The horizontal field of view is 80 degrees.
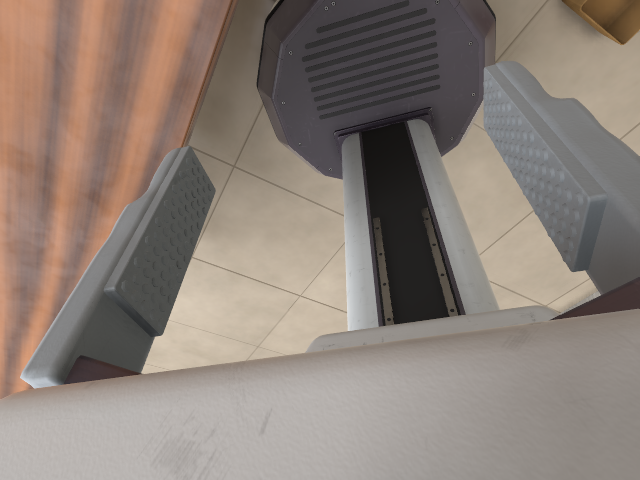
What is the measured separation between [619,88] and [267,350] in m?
1.809

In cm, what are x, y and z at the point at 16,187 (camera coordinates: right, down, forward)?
(-32.2, -5.6, 40.8)

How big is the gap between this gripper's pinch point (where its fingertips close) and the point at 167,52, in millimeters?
242

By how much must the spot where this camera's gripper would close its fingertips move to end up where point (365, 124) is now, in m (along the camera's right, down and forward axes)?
(0.100, -0.229, 0.747)

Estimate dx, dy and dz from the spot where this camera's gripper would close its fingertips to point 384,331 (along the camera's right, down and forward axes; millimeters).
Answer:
(46, 110, 161)

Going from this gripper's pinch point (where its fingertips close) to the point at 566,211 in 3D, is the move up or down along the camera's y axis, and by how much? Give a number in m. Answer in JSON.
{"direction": "down", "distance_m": 0.032}

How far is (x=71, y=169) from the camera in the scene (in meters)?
0.391

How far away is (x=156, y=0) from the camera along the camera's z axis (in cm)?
28.6

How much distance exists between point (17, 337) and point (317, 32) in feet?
2.476

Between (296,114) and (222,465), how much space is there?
89.6 cm

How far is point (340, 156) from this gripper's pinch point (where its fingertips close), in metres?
0.823

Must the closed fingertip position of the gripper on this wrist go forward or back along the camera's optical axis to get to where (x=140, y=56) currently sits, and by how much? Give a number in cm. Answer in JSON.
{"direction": "forward", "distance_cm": 17.3}

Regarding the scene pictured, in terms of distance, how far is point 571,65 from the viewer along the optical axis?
103.5 cm

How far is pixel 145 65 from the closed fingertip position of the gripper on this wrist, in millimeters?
256

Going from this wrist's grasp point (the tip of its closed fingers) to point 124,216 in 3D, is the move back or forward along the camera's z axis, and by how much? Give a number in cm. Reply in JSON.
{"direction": "back", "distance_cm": 2.3}

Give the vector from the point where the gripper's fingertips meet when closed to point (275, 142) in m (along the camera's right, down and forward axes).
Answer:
(-0.145, -0.269, 1.071)

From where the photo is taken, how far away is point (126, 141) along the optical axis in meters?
0.368

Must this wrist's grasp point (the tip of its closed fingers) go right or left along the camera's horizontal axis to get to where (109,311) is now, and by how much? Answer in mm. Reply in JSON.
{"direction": "left", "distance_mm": 57}

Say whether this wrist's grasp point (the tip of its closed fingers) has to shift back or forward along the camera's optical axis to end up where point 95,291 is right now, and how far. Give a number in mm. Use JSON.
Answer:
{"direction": "back", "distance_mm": 47}

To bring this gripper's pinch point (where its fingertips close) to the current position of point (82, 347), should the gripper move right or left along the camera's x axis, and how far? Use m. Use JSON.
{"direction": "left", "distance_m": 0.058}
